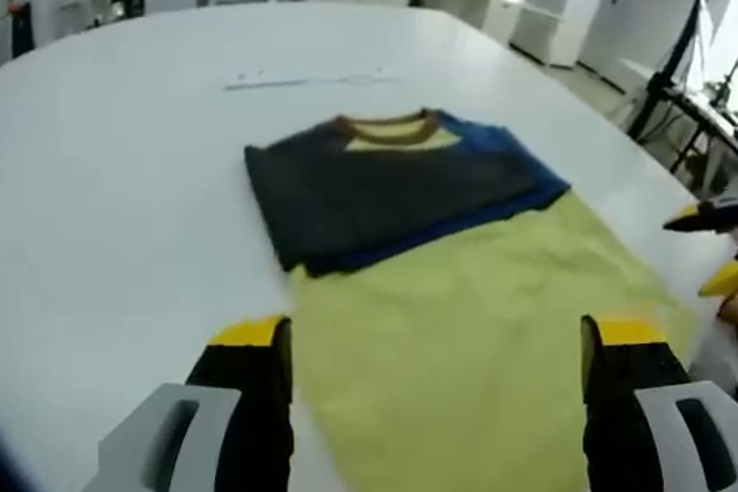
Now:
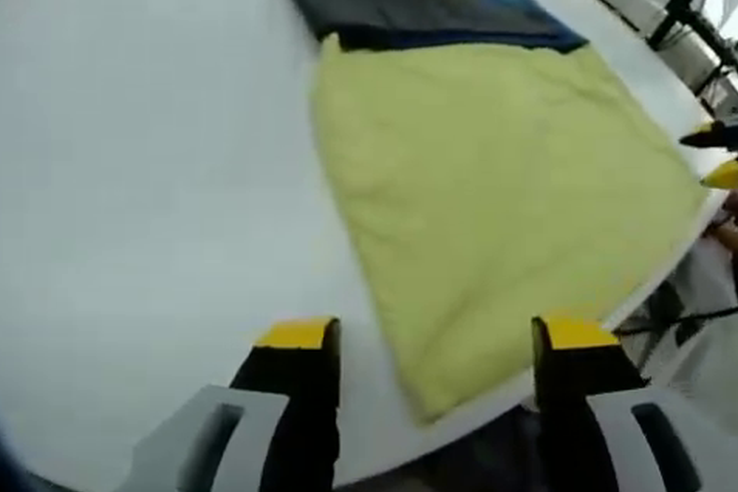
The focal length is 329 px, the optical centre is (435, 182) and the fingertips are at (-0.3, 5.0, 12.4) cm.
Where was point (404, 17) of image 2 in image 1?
[373, 219]
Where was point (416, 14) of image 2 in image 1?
[387, 213]
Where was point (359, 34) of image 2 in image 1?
[328, 259]
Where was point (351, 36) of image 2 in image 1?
[319, 262]
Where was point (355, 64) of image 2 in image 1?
[323, 297]
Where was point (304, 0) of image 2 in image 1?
[266, 206]
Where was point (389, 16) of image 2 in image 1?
[356, 222]
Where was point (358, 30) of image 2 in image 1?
[326, 255]
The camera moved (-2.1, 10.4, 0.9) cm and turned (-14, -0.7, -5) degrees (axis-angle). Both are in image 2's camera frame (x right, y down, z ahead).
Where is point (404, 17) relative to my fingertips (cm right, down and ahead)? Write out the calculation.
Match in image 1: (373, 219)
Lens distortion: too large to triangulate
Depth by eye ≈ 26.3 cm
Right of the camera ≈ -2.7 cm
Down from the camera ≈ -14.5 cm
Offset = (right, down, depth) - fingertips = (-2.7, -14.5, 26.3) - (-0.3, 5.0, 12.4) = (-2.4, -19.5, 13.9) cm
Would the fingertips close on that exact spot? no
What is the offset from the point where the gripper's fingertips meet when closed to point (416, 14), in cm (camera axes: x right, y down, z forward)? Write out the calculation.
Match in image 1: (387, 213)
Lens distortion: too large to triangulate
Depth by eye ≈ 27.4 cm
Right of the camera ≈ -1.7 cm
Down from the camera ≈ -15.4 cm
Offset = (right, down, depth) - fingertips = (-1.7, -15.4, 27.4) - (-0.3, 5.0, 12.4) = (-1.4, -20.4, 15.0) cm
Would the fingertips close on that exact spot? no
